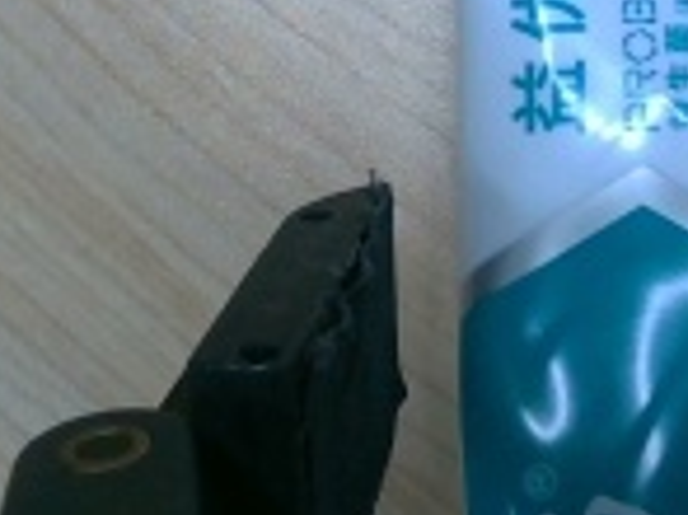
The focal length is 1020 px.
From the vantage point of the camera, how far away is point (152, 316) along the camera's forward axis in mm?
129

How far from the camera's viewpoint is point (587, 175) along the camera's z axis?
0.341 feet

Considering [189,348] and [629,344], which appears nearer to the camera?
[629,344]

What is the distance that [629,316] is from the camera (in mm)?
101

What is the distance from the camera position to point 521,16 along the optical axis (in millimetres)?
107

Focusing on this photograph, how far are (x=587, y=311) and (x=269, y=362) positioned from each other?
4.2 centimetres

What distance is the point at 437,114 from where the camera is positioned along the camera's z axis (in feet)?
0.41

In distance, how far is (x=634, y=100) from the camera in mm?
103

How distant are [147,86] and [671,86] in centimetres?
6.4

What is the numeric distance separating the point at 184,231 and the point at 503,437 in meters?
0.05

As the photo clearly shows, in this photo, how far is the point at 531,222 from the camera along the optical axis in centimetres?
10.5

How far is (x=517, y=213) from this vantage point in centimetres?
10.5

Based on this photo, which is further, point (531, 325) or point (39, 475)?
point (531, 325)

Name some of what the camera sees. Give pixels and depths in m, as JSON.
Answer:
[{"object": "toothpaste tube", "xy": [620, 250], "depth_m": 0.102}]

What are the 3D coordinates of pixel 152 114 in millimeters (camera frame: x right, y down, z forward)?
(-23, -18, 130)

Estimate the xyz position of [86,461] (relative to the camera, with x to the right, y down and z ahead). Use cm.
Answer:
(-1.6, 1.3, 7.1)

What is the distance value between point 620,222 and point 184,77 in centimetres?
5.8

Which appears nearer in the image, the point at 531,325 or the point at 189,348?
the point at 531,325
